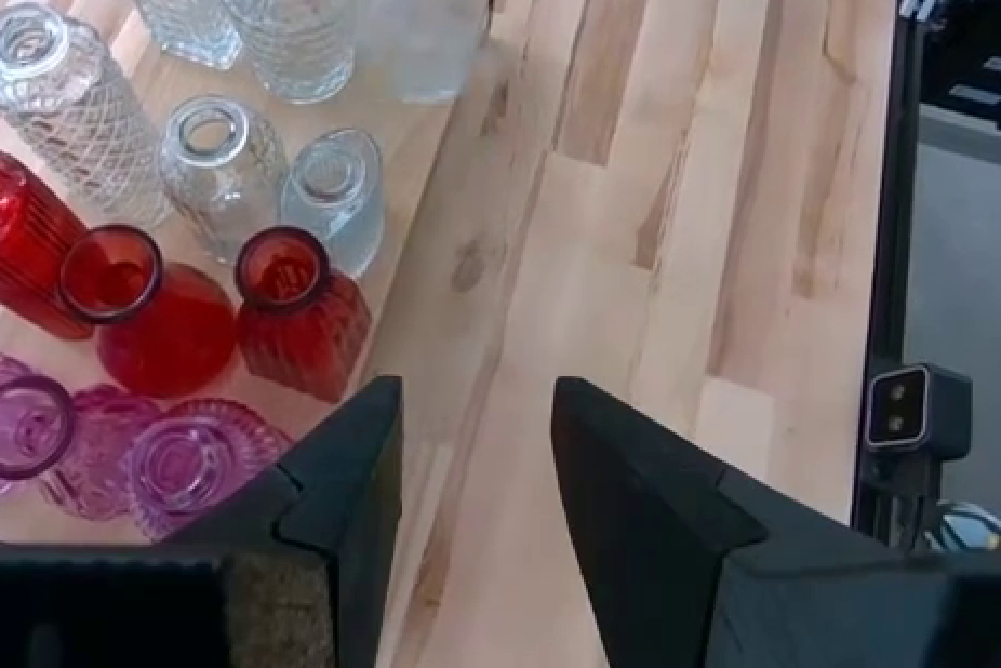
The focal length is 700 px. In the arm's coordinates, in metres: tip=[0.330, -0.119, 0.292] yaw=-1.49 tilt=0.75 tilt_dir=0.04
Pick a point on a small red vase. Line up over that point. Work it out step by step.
Small red vase: pixel (156, 305)
Where the gripper would land: (425, 536)
Offset right in the picture ≈ -0.120 m
Offset up in the picture ≈ 0.087 m
Picture right, in the arm's axes = (cos(yaw), sin(yaw)) = (cos(-1.49), sin(-1.49)) = (0.081, -0.997)
Picture up, in the arm's axes = (-sin(yaw), cos(yaw)) = (0.997, 0.081)
Move = offset right · picture right + offset up · picture up = -0.120 · (0.081, -0.997) + 0.087 · (0.997, 0.081) = (0.077, 0.127) m
New position = tip + move = (0.330, -0.119) + (0.077, 0.127) = (0.407, 0.008) m
Length of the move = √(0.077² + 0.127²) = 0.149 m
Lined up before moving (within 0.02 m)? 0.149 ≥ 0.02, so no
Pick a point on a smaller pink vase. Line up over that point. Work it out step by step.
Smaller pink vase: pixel (206, 450)
Where the gripper would land: (425, 536)
Offset right in the picture ≈ -0.082 m
Offset up in the picture ≈ 0.018 m
Picture right, in the arm's axes = (cos(yaw), sin(yaw)) = (cos(-1.49), sin(-1.49)) = (0.081, -0.997)
Picture up, in the arm's axes = (-sin(yaw), cos(yaw)) = (0.997, 0.081)
Move = offset right · picture right + offset up · picture up = -0.082 · (0.081, -0.997) + 0.018 · (0.997, 0.081) = (0.011, 0.083) m
New position = tip + move = (0.330, -0.119) + (0.011, 0.083) = (0.341, -0.036) m
Length of the move = √(0.011² + 0.083²) = 0.084 m
Lined up before moving (within 0.02 m)? 0.084 ≥ 0.02, so no
